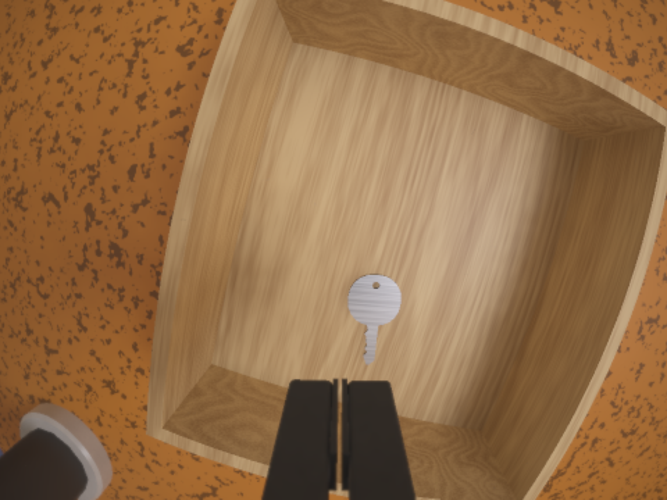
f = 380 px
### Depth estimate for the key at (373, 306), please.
Approximately 202 mm.

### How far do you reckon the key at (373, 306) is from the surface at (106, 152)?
Approximately 183 mm.

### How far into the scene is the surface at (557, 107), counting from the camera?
Approximately 156 mm.

